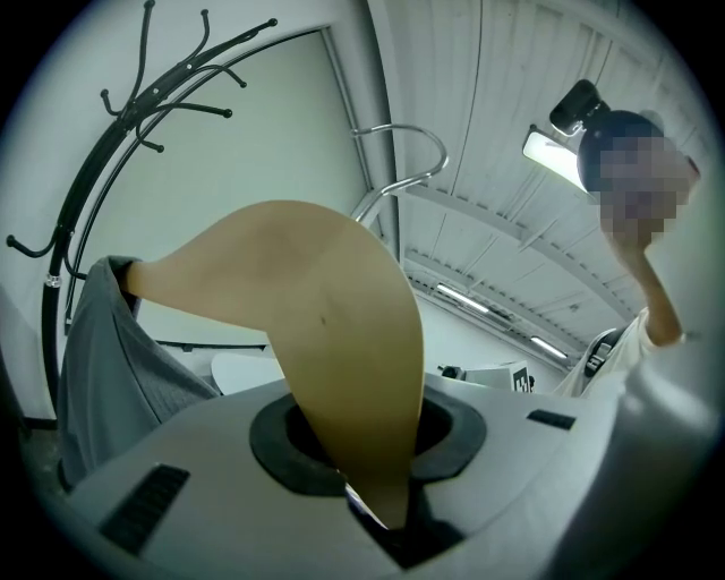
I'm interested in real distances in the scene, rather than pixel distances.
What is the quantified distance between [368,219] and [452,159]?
1.003 metres

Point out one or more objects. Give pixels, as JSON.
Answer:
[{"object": "hanger", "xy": [330, 327]}, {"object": "rack", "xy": [91, 170]}, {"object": "garment", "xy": [113, 363]}]

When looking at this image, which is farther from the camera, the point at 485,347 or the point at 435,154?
the point at 485,347

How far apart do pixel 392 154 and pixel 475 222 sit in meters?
1.082

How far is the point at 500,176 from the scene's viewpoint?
1069 millimetres

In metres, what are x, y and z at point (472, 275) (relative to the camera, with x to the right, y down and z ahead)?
(1.926, -0.223, 2.706)

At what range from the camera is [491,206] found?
4.596 ft

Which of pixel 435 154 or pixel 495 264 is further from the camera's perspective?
pixel 495 264

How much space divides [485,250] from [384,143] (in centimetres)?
182.5

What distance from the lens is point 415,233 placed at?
2.629 metres

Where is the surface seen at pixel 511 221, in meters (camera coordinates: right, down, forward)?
(1.534, -0.696, 1.378)

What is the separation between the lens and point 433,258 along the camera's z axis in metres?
3.024

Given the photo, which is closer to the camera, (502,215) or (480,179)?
(480,179)

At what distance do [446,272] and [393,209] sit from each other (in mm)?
1606

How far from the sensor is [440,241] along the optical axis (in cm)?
244.8

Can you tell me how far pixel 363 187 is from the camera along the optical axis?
1634mm

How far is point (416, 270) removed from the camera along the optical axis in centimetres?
366.6

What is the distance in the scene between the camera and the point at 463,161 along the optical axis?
116.4 cm
